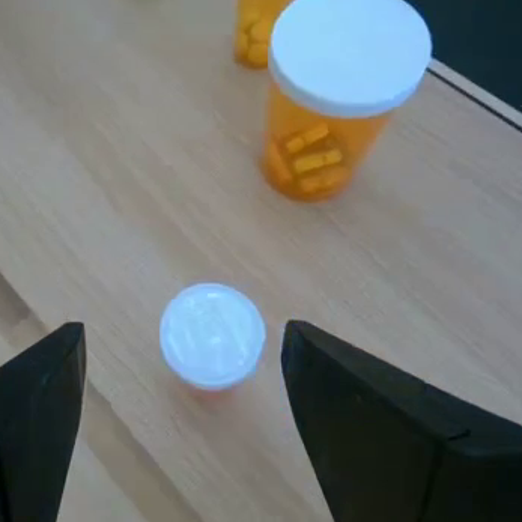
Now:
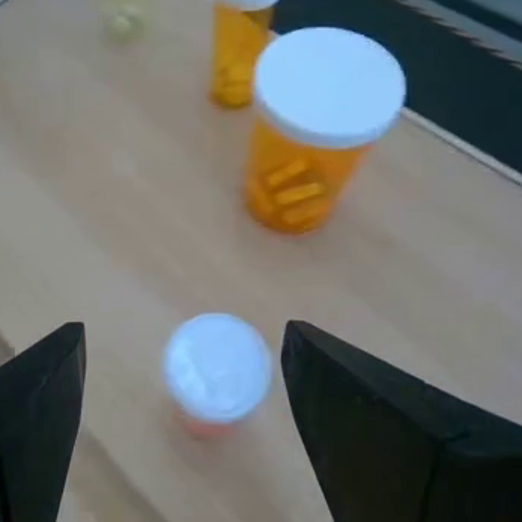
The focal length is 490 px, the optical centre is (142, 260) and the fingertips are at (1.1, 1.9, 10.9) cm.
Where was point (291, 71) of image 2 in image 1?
[309, 35]
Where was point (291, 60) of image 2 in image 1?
[312, 22]
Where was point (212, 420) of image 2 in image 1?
[210, 386]
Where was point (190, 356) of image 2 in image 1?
[186, 325]
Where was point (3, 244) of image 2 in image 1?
[21, 204]
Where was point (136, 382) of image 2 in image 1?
[140, 344]
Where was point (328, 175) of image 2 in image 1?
[348, 143]
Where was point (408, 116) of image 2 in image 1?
[436, 71]
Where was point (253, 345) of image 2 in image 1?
[248, 312]
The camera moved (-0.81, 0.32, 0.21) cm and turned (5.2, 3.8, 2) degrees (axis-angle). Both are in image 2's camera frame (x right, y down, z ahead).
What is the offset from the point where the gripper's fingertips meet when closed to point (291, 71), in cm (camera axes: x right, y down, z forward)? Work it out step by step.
In image 1: (309, 35)
Lens distortion: small
With the camera's turn undone = (309, 35) rotated by (-5.2, -3.8, -2) degrees = (261, 86)
Shift in x = 261 − 291 = -30 px
Pixels from centre = 261 − 142 = 119 px
Depth = (focal length × move right − pixels from centre × move ahead) / shift = (490 × (-0.81) − 119 × 0.21) / (-30) = (-396.9 − 24.99) / (-30) = -421.89 / (-30) = 14.1 cm
Right of the camera = (x − centre x) × depth / focal length = (291 − 142) × 14.1 / 490 = 4.3 cm
Down from the camera = (y − centre y) × depth / focal length = (71 − 260) × 14.1 / 490 = -5.4 cm
Offset = (right, down, depth) − fingertips = (4.3, -5.4, 14.1) − (1.1, 1.9, 10.9) = (3.2, -7.3, 3.2) cm
Would closing now pinch that exact spot? no
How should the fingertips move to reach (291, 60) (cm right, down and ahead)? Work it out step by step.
In image 1: (312, 22)
Lens distortion: small
With the camera's turn undone = (312, 22) rotated by (-5.2, -3.8, -2) degrees = (264, 74)
Shift in x = 264 − 291 = -27 px
Pixels from centre = 264 − 142 = 122 px
Depth = (focal length × move right − pixels from centre × move ahead) / shift = (490 × (-0.81) − 122 × 0.21) / (-27) = (-396.9 − 25.62) / (-27) = -422.52 / (-27) = 15.6 cm
Right of the camera = (x − centre x) × depth / focal length = (291 − 142) × 15.6 / 490 = 4.7 cm
Down from the camera = (y − centre y) × depth / focal length = (60 − 260) × 15.6 / 490 = -6.4 cm
Offset = (right, down, depth) − fingertips = (4.7, -6.4, 15.6) − (1.1, 1.9, 10.9) = (3.6, -8.3, 4.7) cm
Would closing now pinch that exact spot? no
